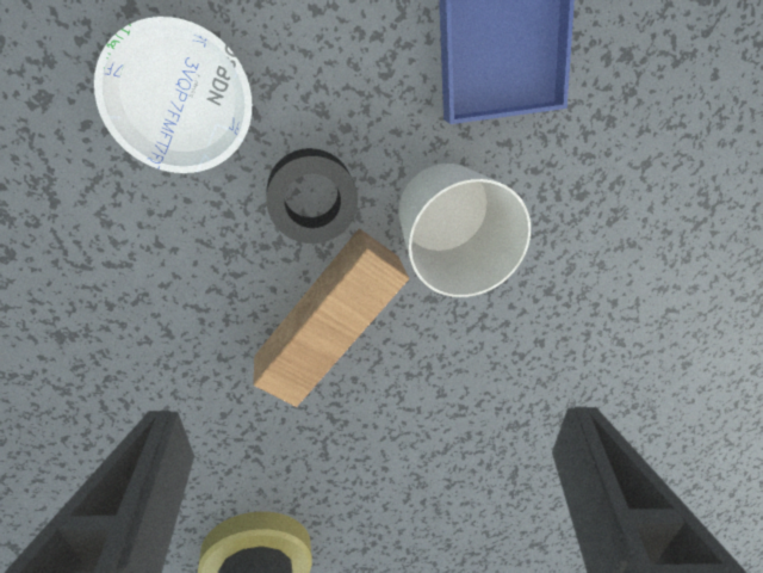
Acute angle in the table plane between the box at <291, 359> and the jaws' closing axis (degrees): 50°
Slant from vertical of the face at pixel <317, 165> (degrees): 90°
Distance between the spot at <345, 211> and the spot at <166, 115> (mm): 107 millimeters
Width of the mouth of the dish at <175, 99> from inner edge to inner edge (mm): 68 millimeters
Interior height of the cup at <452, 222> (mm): 51 millimeters
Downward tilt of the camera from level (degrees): 61°
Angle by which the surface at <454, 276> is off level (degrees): 84°
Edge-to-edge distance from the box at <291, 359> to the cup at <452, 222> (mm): 9 millimeters
